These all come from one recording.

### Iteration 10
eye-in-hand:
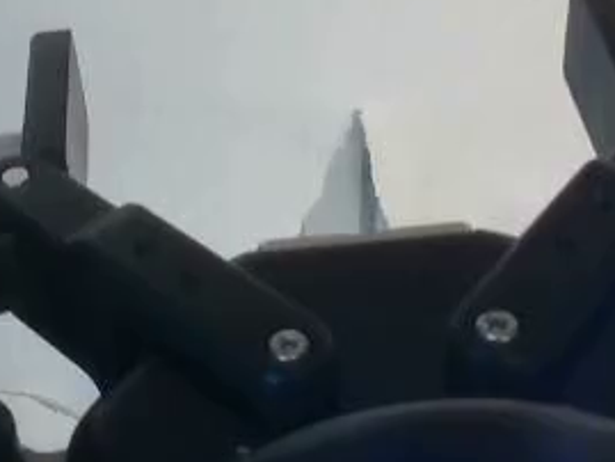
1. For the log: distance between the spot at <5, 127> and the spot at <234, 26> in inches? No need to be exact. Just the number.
5
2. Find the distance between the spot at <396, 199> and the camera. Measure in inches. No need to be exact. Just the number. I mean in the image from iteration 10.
30

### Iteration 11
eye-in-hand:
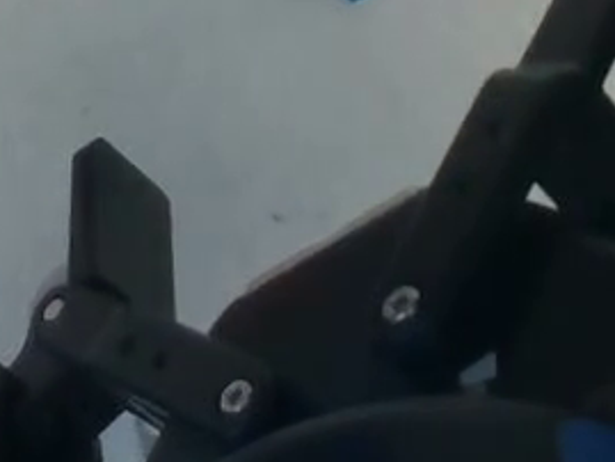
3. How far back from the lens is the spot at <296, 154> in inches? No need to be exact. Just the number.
17
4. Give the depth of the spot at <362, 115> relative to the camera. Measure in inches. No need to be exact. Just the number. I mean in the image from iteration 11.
17
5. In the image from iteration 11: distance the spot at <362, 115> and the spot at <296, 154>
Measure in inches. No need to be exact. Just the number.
1
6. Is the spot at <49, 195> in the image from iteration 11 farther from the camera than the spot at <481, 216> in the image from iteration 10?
No.
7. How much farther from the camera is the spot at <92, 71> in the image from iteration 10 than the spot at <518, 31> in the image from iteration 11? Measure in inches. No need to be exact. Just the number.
10
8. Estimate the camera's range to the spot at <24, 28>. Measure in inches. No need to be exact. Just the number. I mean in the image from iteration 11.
15
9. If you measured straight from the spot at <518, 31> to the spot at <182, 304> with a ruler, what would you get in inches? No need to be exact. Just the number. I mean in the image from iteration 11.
6
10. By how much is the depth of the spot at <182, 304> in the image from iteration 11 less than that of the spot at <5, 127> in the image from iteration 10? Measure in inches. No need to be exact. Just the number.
9
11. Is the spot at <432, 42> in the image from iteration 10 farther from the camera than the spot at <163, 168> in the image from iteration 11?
Yes.
